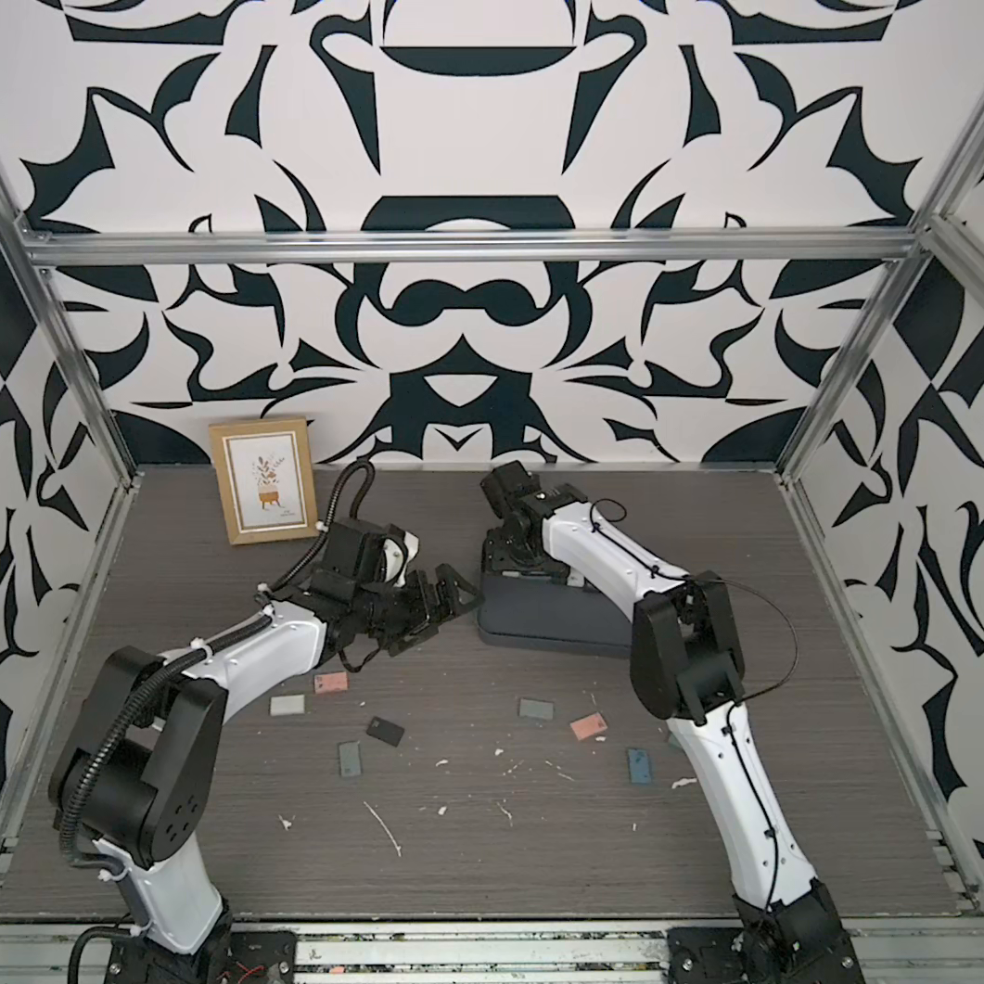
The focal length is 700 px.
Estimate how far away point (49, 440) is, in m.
1.044
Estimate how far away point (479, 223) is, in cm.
93.7
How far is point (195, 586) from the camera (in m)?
0.721
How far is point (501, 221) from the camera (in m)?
0.946
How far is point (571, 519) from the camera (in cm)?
78.9
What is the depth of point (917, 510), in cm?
95.9
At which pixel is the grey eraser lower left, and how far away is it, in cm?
(349, 753), 90.1 cm
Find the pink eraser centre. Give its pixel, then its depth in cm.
(581, 729), 92.7 cm
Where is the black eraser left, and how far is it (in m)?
(385, 731), 0.930 m
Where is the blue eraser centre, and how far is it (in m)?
(638, 759), 0.895 m
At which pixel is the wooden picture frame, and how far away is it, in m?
(268, 481), 1.081 m
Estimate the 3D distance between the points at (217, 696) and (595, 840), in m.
0.555
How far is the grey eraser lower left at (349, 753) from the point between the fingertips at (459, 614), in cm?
22.8
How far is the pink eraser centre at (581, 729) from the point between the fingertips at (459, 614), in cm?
22.6
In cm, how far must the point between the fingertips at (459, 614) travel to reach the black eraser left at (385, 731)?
18.8
